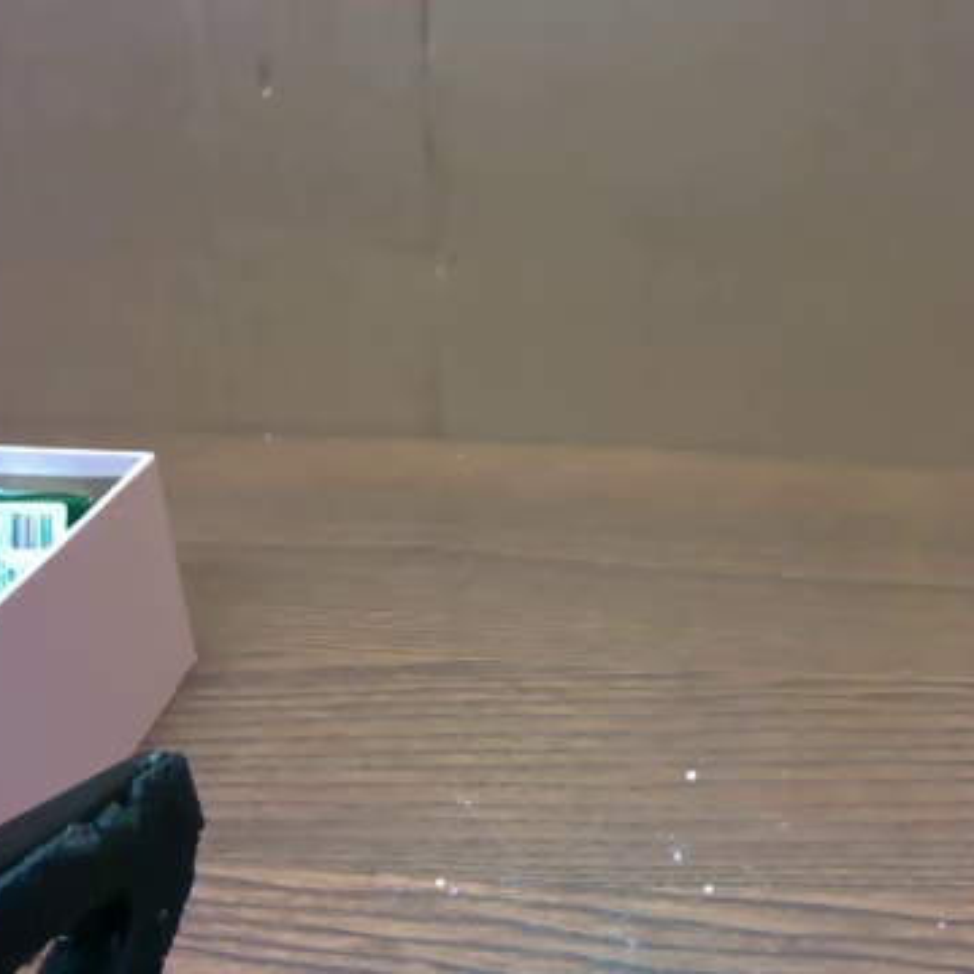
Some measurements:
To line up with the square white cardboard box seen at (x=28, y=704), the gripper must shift left.
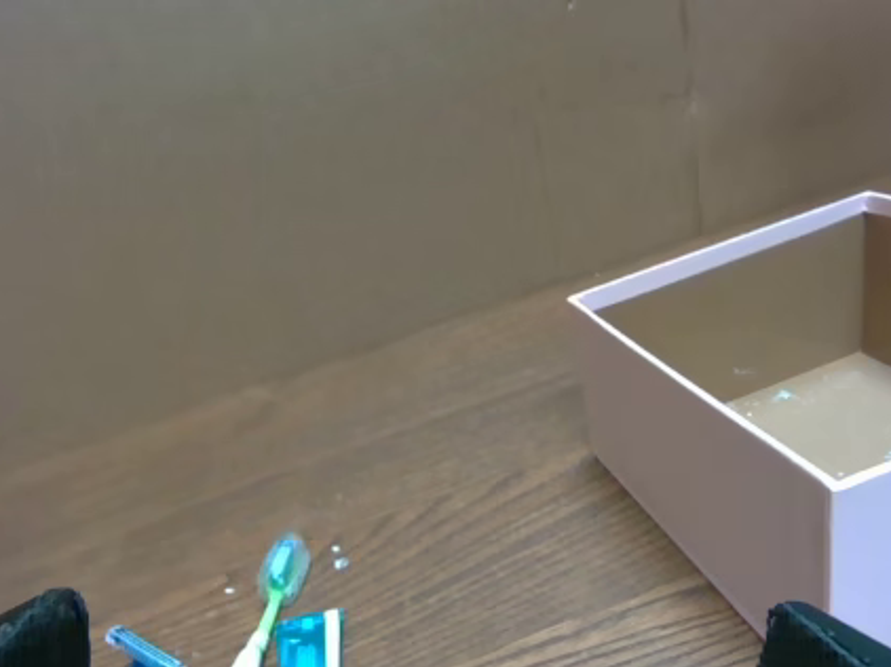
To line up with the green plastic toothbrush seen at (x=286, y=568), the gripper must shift left.
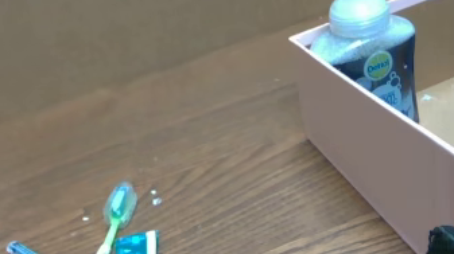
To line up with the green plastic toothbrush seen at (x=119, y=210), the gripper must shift left.
